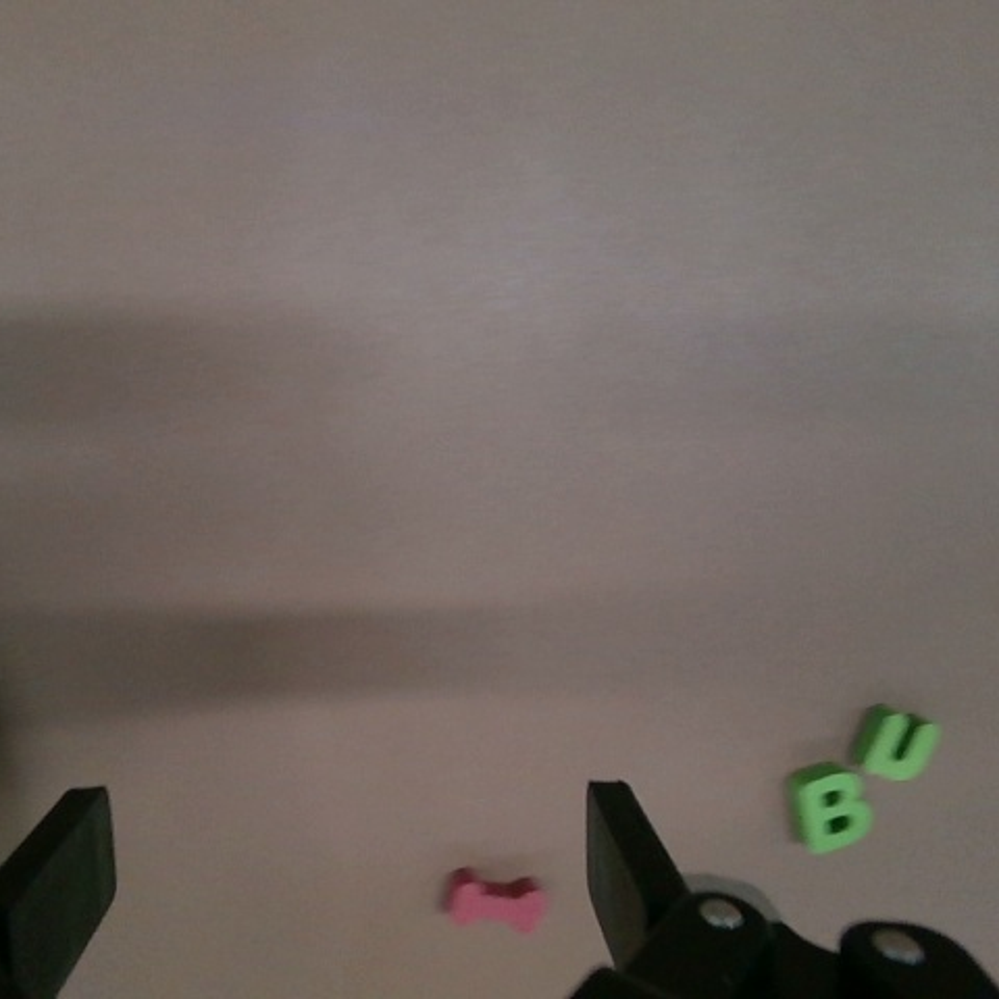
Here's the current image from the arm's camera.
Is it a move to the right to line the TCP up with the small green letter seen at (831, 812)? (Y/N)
Y.
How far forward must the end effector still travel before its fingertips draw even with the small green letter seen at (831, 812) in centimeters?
11.7 centimeters.
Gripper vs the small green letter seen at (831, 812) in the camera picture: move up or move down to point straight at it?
Down.
